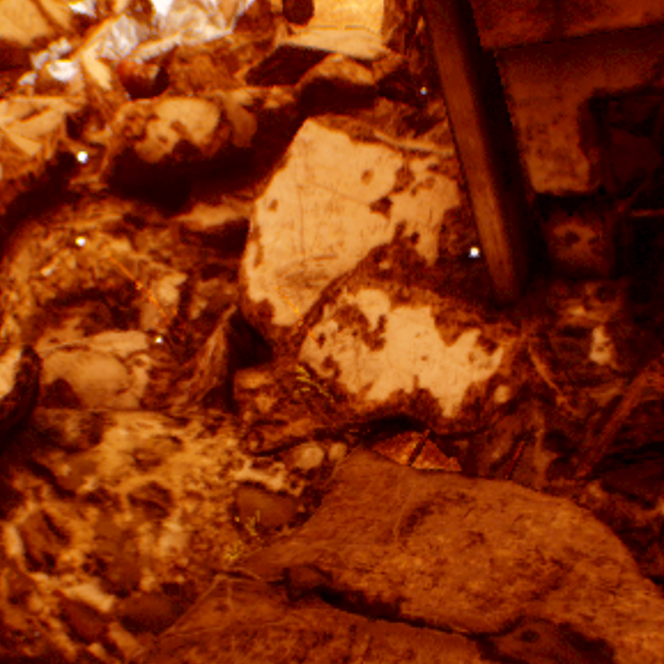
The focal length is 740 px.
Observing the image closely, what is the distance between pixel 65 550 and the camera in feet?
14.1

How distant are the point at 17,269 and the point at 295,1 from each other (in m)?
8.40

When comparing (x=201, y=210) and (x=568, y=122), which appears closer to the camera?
(x=568, y=122)

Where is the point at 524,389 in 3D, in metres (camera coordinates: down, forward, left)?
(0.34, 4.12, -1.11)

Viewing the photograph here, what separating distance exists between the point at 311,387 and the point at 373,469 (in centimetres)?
155

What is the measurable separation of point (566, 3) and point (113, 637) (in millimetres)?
3922

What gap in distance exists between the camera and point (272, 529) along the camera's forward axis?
4414 millimetres

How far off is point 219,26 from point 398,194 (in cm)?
832

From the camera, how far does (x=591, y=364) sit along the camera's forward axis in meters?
4.03

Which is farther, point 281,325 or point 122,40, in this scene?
point 122,40

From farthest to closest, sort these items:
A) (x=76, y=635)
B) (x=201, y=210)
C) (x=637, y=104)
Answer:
1. (x=201, y=210)
2. (x=637, y=104)
3. (x=76, y=635)

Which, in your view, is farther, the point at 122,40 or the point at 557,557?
the point at 122,40

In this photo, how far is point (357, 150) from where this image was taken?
599 cm

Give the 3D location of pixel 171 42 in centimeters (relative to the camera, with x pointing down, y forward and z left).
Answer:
(-410, 1244, 228)

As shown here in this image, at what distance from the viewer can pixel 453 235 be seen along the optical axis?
17.1 ft

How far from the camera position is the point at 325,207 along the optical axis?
5840 mm

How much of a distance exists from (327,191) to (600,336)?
2569 millimetres

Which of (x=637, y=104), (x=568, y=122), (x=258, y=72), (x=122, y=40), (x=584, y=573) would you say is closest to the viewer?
(x=584, y=573)

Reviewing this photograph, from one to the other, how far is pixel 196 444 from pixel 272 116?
4.02m

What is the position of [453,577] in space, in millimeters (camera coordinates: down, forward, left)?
(932, 2631, -462)

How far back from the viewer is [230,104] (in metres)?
7.45

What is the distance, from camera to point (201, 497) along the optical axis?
446 cm

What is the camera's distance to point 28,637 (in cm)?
426
